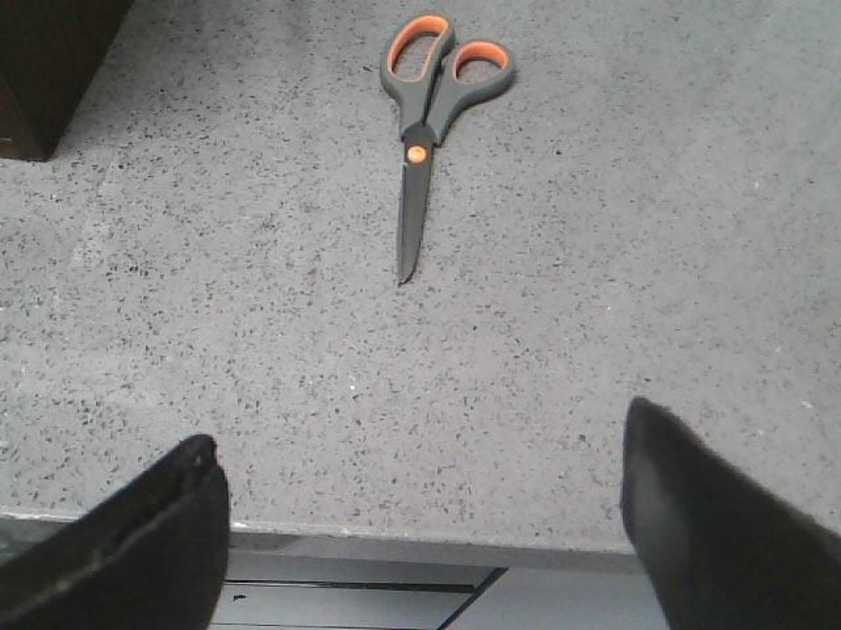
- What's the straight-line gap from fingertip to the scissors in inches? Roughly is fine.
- 11 inches
